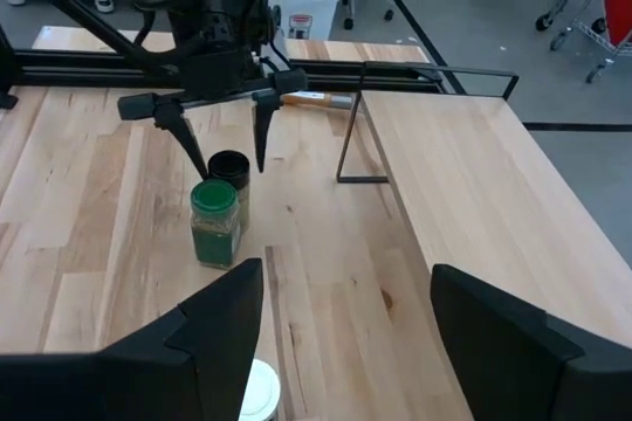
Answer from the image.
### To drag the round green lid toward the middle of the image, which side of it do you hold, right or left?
right

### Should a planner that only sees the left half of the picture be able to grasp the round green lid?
yes

